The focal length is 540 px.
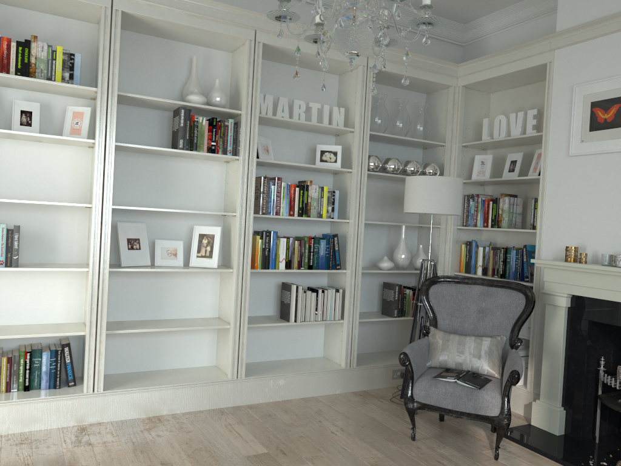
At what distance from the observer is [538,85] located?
4.48 metres

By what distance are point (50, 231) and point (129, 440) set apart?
1.47 m

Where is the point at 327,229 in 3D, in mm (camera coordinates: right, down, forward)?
(149, -29, 4643)

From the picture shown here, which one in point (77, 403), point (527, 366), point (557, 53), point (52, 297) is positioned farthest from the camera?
point (527, 366)

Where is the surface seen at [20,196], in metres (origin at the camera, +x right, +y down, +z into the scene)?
(-1.89, -0.24, 3.51)

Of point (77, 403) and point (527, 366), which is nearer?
point (77, 403)

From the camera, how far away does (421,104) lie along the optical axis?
4.84m

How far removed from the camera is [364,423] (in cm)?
369

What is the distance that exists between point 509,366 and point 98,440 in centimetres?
250

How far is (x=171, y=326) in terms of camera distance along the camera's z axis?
375cm

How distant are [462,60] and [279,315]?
10.1ft

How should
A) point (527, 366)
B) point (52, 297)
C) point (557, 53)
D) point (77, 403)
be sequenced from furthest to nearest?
point (527, 366)
point (557, 53)
point (52, 297)
point (77, 403)

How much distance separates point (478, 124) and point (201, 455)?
360 cm

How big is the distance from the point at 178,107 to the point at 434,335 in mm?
2350

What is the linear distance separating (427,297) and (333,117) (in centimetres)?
162

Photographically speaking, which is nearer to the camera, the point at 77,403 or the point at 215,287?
the point at 77,403

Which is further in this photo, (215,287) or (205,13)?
(215,287)

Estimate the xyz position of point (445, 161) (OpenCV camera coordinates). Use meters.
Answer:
(1.20, -0.64, 4.80)

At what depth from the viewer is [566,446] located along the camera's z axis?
3407 millimetres

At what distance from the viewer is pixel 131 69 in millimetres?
3812

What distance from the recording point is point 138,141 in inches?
152

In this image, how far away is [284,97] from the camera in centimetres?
415

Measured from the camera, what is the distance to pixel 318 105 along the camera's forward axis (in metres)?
4.30
